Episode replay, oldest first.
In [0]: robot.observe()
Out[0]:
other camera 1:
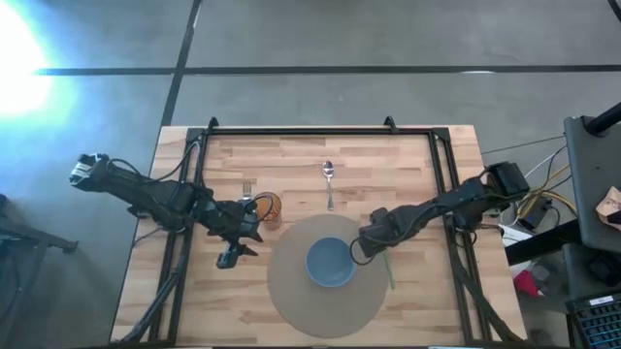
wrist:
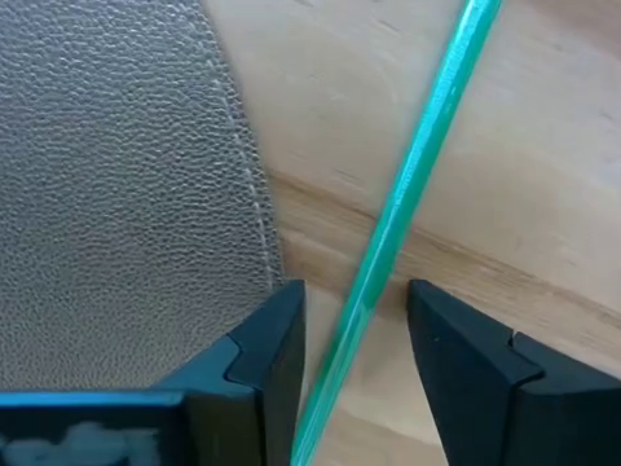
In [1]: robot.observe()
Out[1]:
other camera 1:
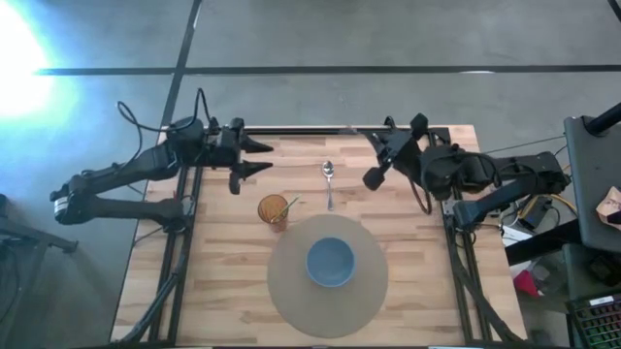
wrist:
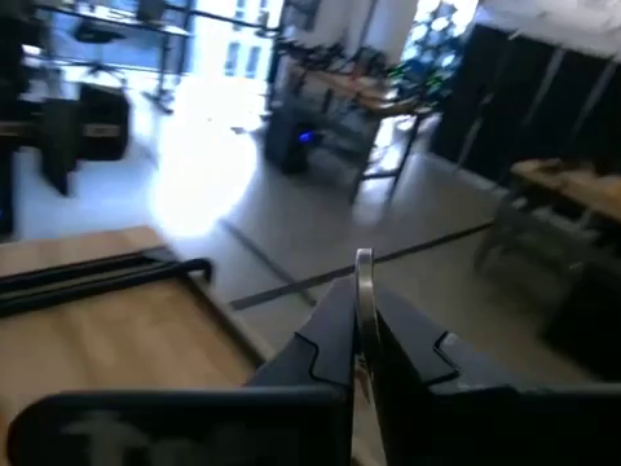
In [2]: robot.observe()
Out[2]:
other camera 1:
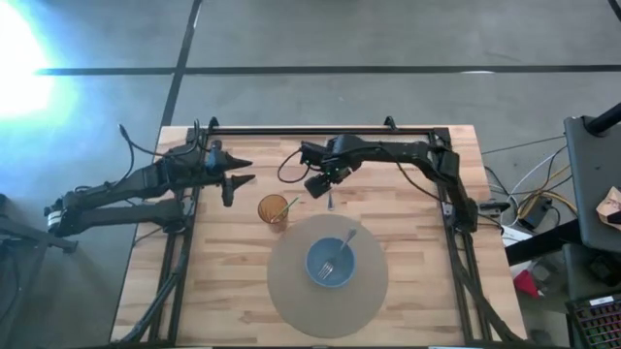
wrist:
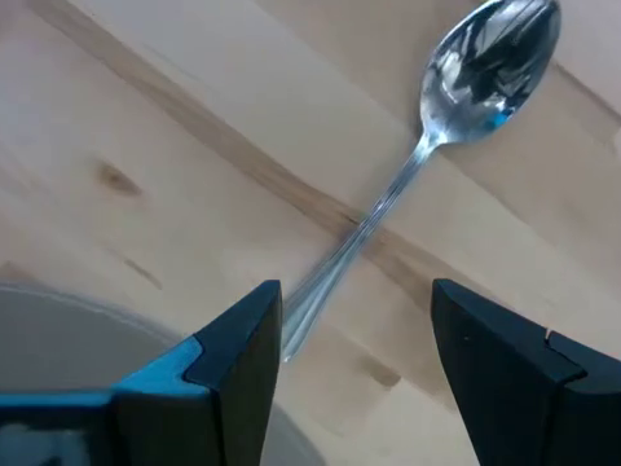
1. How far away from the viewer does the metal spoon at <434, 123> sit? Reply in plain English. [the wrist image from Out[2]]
Its depth is about 6.5 inches.
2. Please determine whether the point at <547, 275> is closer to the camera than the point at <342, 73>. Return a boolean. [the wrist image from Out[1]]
True
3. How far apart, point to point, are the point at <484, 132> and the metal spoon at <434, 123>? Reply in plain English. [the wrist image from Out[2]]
I get 0.8 inches.
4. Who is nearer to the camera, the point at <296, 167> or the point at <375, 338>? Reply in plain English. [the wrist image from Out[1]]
The point at <375, 338>.
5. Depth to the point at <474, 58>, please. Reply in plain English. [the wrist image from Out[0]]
3.6 inches.
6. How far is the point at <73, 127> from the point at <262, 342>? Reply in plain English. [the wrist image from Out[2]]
Estimated: 5.9 inches.
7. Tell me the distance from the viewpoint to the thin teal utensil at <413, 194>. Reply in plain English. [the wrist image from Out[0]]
3.9 inches or so.
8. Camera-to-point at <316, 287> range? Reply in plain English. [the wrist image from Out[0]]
It's about 4.3 inches away.
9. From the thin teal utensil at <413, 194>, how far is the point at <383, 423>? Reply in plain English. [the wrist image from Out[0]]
Roughly 2.6 inches in a straight line.
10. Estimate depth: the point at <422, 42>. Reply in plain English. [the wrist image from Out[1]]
159.8 inches.
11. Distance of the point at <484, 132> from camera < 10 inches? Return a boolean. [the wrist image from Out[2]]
True
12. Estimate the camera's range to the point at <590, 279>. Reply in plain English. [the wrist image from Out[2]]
It's about 7.2 inches away.
